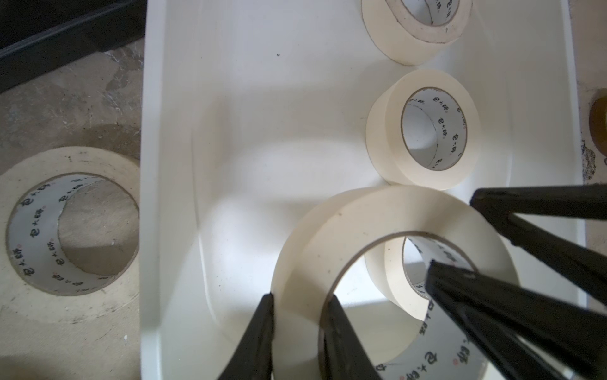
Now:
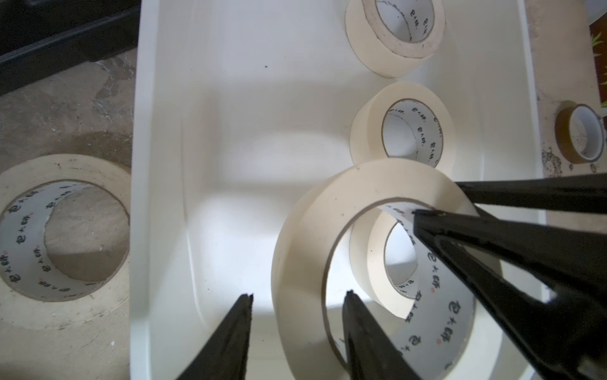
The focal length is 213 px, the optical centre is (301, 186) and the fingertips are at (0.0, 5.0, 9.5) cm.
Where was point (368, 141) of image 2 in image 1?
[387, 139]
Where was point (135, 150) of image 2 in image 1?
[143, 154]
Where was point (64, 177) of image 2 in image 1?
[75, 170]
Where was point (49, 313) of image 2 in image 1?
[62, 307]
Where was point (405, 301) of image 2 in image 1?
[424, 302]
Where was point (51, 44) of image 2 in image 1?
[60, 33]
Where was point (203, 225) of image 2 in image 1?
[215, 222]
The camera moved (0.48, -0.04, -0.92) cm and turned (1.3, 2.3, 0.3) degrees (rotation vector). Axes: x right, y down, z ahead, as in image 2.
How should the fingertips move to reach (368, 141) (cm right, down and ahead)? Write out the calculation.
Match in image 1: (387, 139)
Lens distortion: small
Corrected for the turn = (387, 139) rotated by (-1.3, -2.3, -0.3) degrees = (377, 144)
Disparity in x = 377 − 368 = 9 px, too small to triangulate
Estimated depth ≈ 21.6 cm
Right of the camera ≈ 6.8 cm
Down from the camera ≈ -4.2 cm
From the fingertips = (right, down, depth) − fingertips = (6.8, -4.2, 21.6) − (0.0, 5.0, 9.5) = (6.8, -9.2, 12.1) cm
Is that point where the fingertips would close? no
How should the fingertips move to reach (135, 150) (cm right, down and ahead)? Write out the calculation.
Match in image 1: (143, 154)
Lens distortion: small
Corrected for the turn = (143, 154) rotated by (-1.3, -2.3, -0.3) degrees = (130, 159)
Disparity in y = 159 − 150 = 9 px, too small to triangulate
Estimated depth ≈ 11.7 cm
Right of the camera = (x − centre x) × depth ÷ focal length = (135 − 301) × 11.7 ÷ 213 = -9.1 cm
Down from the camera = (y − centre y) × depth ÷ focal length = (150 − 186) × 11.7 ÷ 213 = -2.0 cm
From the fingertips = (right, down, depth) − fingertips = (-9.1, -2.0, 11.7) − (0.0, 5.0, 9.5) = (-9.1, -7.0, 2.2) cm
Is that point where the fingertips would close? no
